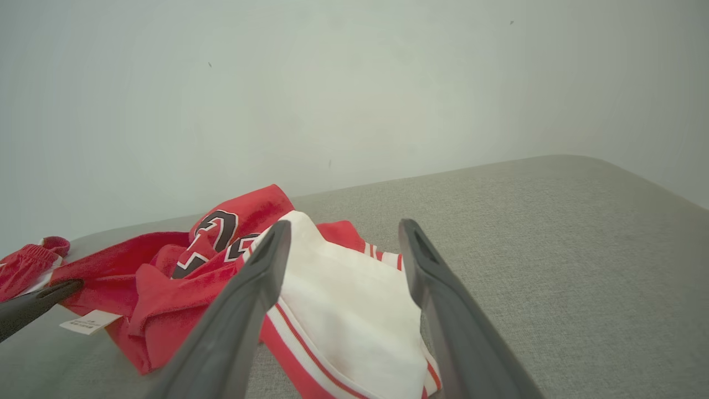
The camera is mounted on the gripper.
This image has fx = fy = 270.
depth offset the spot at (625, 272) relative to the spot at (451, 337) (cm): 13.9
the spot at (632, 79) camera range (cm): 47.2
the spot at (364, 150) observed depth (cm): 57.2
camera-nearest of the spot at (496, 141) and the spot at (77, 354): spot at (77, 354)
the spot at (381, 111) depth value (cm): 53.4
